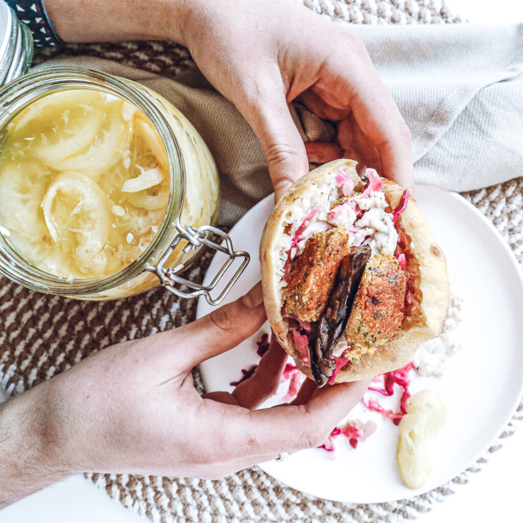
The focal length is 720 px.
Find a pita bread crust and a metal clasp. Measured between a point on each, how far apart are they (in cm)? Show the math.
Pita bread crust: pixel (418, 257), depth ≈ 41.1 cm
Metal clasp: pixel (193, 244), depth ≈ 38.9 cm
Gap in the image plane ≈ 12.7 cm
Depth gap = 41.1 − 38.9 = 2.2 cm
Distance = √(gap in the image plane² + depth gap²) = √(12.7² + 2.2²) = 12.9 cm
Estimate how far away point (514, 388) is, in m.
0.506
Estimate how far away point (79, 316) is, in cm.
53.5
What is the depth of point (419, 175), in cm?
51.8
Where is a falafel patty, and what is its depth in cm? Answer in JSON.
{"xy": [376, 305], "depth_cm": 39.8}
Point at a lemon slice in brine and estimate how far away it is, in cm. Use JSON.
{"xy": [77, 215], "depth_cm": 39.6}
